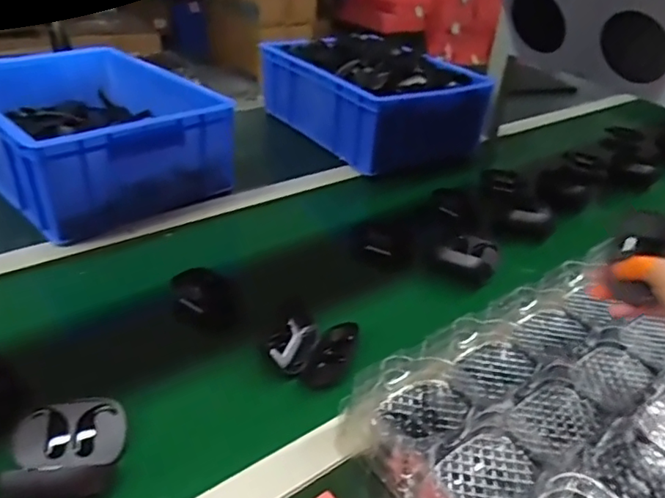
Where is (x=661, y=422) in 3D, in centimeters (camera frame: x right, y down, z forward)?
(28.8, 15.2, 48.4)

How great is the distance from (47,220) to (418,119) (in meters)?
0.604

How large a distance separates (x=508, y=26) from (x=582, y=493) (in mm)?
838

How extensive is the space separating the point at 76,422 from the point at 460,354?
353mm

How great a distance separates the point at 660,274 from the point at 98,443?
504 mm

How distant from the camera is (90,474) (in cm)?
44.4

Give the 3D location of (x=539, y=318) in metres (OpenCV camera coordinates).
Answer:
(0.228, 0.076, 0.609)

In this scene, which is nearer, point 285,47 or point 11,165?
point 11,165

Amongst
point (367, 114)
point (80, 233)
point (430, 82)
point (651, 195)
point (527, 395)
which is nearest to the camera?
point (527, 395)

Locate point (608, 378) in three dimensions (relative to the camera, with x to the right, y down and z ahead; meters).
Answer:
(0.270, 0.127, 0.542)

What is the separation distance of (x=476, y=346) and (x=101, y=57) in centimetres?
83.9

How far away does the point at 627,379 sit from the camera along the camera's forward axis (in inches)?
21.38

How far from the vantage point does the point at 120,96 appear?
40.60 inches

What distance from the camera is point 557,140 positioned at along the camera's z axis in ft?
4.310

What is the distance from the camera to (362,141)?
960mm

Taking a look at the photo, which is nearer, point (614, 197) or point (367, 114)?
point (367, 114)

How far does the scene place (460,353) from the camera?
540 mm

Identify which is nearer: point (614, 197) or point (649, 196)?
point (614, 197)

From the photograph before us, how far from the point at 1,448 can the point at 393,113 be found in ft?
2.325

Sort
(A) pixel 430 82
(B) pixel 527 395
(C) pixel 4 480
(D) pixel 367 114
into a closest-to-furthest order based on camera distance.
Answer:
1. (C) pixel 4 480
2. (B) pixel 527 395
3. (D) pixel 367 114
4. (A) pixel 430 82

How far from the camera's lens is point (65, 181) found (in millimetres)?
695

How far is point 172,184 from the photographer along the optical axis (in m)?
0.805

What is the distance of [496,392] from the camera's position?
20.34 inches
